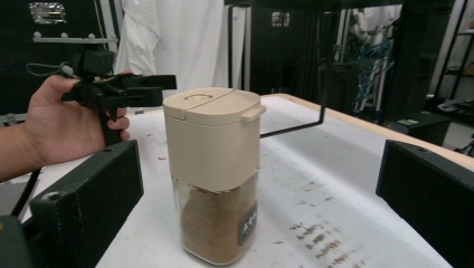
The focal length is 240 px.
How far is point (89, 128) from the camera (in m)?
0.355
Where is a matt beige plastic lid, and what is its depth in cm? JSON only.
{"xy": [209, 106], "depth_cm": 15.0}
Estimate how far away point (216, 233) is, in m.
0.173
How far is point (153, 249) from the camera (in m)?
0.206
